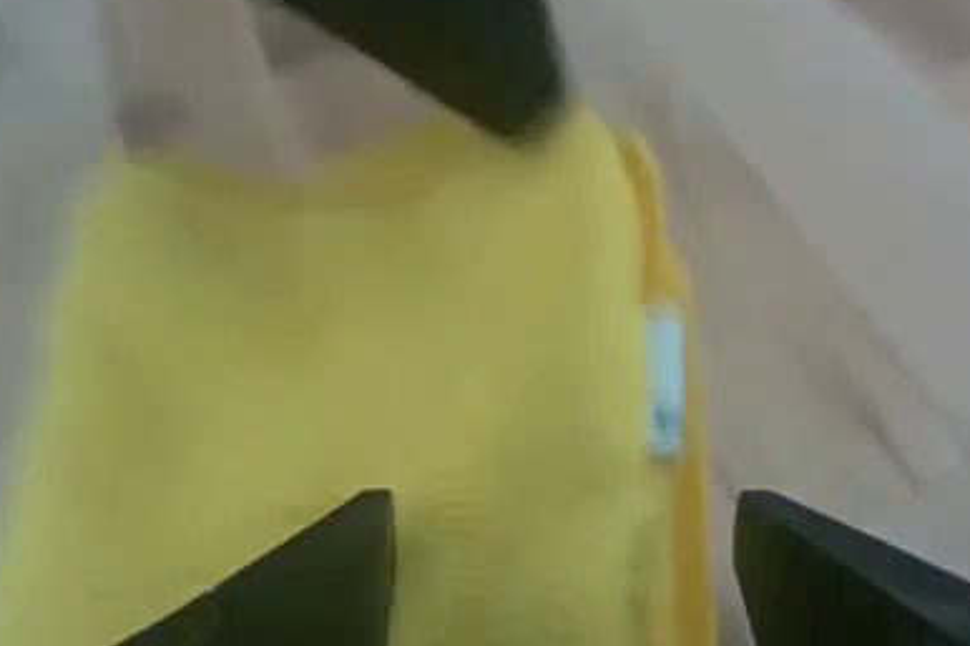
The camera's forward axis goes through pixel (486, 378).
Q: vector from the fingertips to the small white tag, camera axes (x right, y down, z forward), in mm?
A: (20, -27, 29)
